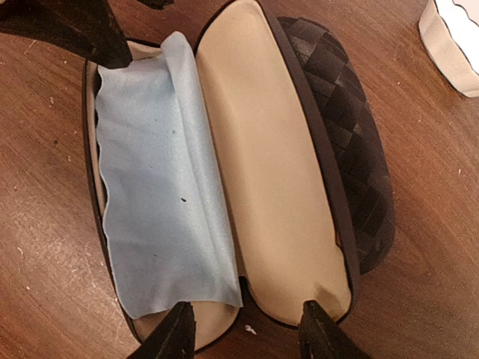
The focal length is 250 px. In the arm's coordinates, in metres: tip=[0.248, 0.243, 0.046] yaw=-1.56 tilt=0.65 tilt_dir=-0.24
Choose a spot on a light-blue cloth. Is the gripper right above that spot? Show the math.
Light-blue cloth: pixel (167, 227)
Where the gripper would land: (239, 300)
Offset right in the picture ≈ -0.034 m
Offset up in the picture ≈ 0.035 m
Picture right, in the arm's axes = (cos(yaw), sin(yaw)) = (cos(-1.56), sin(-1.56)) = (0.011, -1.000)
Picture up, in the arm's axes = (-sin(yaw), cos(yaw)) = (1.000, 0.011)
Move = offset right × picture right + offset up × picture up = -0.034 × (0.011, -1.000) + 0.035 × (1.000, 0.011) = (0.035, 0.034) m
New position = tip + move = (0.248, 0.243) + (0.035, 0.034) = (0.283, 0.277) m
Distance to move = √(0.035² + 0.034²) = 0.049 m
Lined up (within 0.02 m)? 0.049 ≥ 0.02, so no
